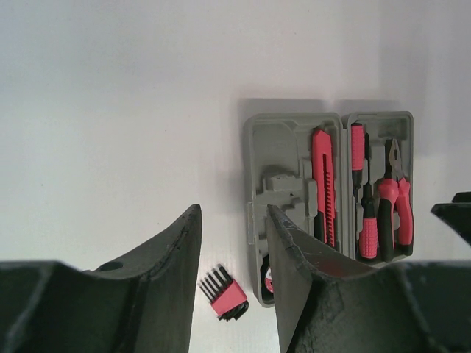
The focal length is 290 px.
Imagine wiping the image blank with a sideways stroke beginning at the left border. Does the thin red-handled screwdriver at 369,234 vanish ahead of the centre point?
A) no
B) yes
A) no
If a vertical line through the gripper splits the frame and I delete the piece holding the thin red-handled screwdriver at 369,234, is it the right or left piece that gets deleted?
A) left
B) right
B) right
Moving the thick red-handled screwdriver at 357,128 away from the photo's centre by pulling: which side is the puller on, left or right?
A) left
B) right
B) right
